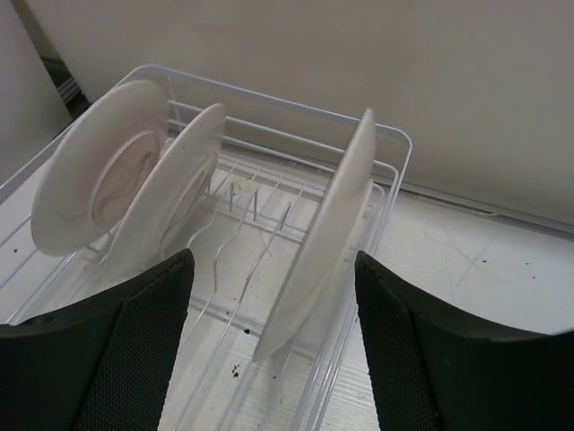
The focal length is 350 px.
I want the one farther from the camera, the surface at (144, 373) or the surface at (204, 322).
A) the surface at (204, 322) B) the surface at (144, 373)
A) the surface at (204, 322)
From this vantage point, how far off is the dish rack at (270, 98)?
A) 70 cm B) 36 cm C) 50 cm D) 25 cm
B) 36 cm
Estimate the distance that separates the surface at (144, 373) and the dish rack at (270, 98).
A) 49 cm B) 31 cm
B) 31 cm
What distance separates the surface at (491, 83) from the camera?
A) 18 cm B) 32 cm C) 10 cm D) 57 cm
B) 32 cm
Let me know the depth of the surface at (171, 183).
A) 106 cm B) 25 cm C) 51 cm D) 12 cm
B) 25 cm
Report the depth value at the surface at (15, 316).
A) 34 cm B) 59 cm C) 102 cm
A) 34 cm
Give me the range from the camera to the surface at (201, 45).
A) 5 cm B) 10 cm C) 19 cm D) 40 cm
D) 40 cm
